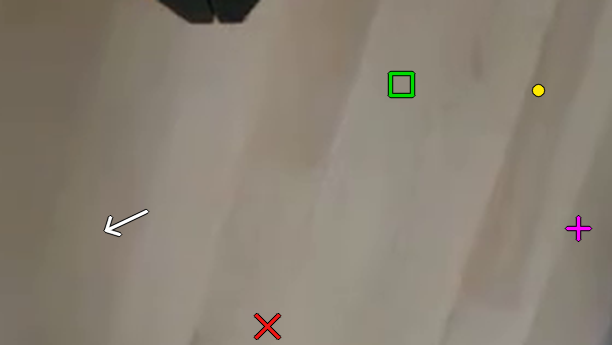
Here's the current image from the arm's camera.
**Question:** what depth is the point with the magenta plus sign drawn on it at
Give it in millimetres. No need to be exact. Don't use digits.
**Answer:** four hundred eleven millimetres

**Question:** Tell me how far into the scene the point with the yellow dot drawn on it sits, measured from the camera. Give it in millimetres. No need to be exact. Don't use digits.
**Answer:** three hundred ninety-six millimetres

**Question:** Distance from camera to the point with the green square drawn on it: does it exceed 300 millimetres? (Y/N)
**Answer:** Y

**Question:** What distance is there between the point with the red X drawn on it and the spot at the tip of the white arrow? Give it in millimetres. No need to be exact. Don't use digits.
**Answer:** one hundred eleven millimetres

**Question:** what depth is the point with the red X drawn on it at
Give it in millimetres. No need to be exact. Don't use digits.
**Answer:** four hundred twenty-nine millimetres

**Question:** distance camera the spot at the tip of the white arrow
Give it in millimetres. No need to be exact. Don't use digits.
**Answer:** four hundred twenty-two millimetres

